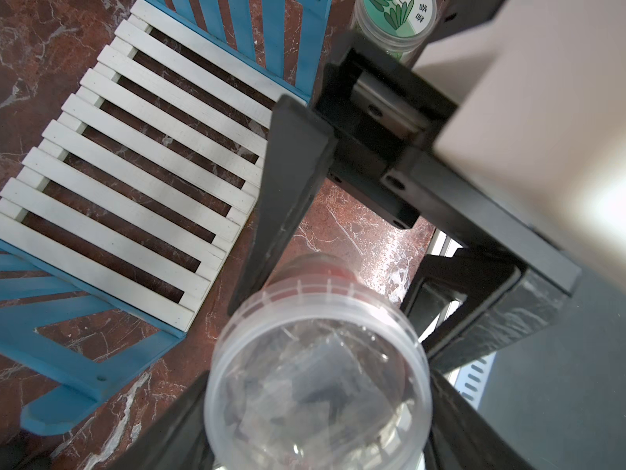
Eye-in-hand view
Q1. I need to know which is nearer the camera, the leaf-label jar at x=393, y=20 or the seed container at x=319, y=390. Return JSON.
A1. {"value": "seed container"}

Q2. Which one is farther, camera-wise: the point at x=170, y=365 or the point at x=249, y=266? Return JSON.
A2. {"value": "point at x=170, y=365"}

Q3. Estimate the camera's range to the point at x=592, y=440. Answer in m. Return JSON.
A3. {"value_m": 0.332}

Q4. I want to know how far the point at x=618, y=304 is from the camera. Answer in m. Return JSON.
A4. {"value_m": 0.357}

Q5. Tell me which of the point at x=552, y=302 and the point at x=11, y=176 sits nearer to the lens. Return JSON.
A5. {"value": "point at x=552, y=302"}

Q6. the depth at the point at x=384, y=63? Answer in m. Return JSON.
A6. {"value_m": 0.082}

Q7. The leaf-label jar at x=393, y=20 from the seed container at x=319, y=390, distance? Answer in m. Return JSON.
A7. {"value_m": 0.313}

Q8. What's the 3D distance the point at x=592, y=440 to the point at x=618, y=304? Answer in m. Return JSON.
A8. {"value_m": 0.172}

